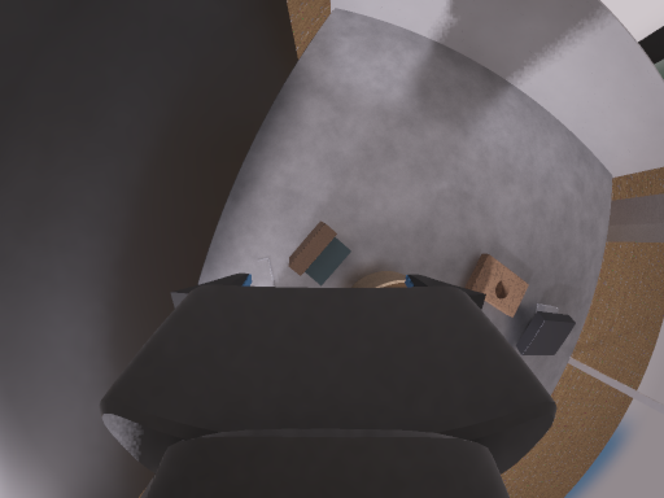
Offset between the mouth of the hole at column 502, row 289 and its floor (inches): 1.0
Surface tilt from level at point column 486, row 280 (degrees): 0
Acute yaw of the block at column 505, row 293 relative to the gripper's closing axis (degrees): 29
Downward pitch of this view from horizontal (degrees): 88
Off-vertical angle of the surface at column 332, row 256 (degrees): 90
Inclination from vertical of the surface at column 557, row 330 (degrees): 68
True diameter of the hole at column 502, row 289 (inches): 1.5
